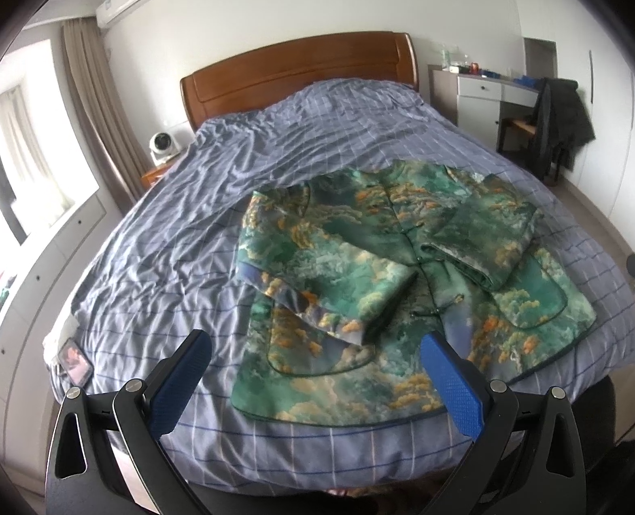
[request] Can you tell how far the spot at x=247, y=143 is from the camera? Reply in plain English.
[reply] Estimated at 1173 millimetres.
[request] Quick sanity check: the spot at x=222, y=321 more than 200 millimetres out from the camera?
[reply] Yes.
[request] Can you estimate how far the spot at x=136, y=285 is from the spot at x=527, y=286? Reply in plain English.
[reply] Straight line: 804 millimetres.
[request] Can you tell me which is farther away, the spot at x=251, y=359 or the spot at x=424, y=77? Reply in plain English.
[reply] The farther one is the spot at x=424, y=77.
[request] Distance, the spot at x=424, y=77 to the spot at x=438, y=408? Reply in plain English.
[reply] approx 2295 millimetres
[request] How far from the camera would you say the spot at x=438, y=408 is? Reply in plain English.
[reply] It's about 222 millimetres away.
